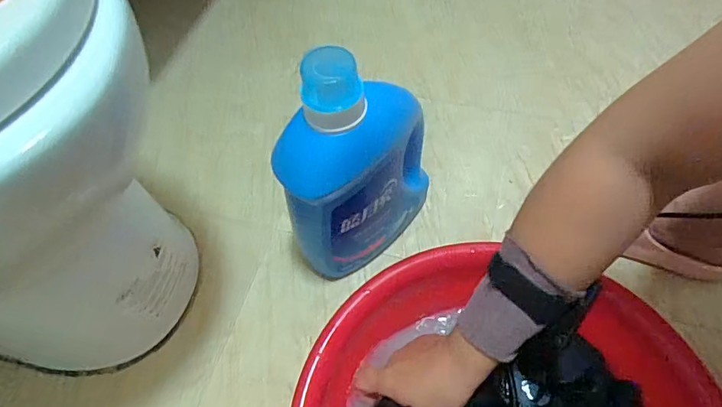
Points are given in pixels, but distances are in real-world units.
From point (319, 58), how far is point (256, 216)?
0.329 metres

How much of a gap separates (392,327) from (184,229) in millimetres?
329

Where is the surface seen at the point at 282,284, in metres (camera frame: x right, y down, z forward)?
(-0.102, 0.106, 0.593)

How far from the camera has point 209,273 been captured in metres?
0.610

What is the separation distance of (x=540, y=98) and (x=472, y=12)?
0.726ft

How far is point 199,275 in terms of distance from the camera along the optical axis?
60.5 centimetres

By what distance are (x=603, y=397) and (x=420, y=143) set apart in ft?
1.077

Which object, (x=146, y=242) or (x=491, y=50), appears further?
(x=491, y=50)

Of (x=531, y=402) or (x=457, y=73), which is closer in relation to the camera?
(x=531, y=402)

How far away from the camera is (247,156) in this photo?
720 mm

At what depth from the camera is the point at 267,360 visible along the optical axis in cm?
54.6

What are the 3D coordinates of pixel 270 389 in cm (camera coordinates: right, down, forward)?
(-10.6, 21.8, 53.1)

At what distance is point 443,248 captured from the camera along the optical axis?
1.563 ft

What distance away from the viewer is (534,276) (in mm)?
350

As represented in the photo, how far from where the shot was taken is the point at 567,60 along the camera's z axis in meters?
0.781

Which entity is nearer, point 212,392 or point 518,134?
point 212,392

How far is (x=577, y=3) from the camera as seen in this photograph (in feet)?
2.779

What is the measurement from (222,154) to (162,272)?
24.4 cm

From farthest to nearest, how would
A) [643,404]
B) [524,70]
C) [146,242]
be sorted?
[524,70], [146,242], [643,404]

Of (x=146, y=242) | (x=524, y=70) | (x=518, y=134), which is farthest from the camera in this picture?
(x=524, y=70)

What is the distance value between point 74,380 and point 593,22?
0.978m

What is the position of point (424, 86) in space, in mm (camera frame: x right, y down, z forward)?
(106, -195, 754)

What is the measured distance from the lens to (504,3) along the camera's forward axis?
2.748ft
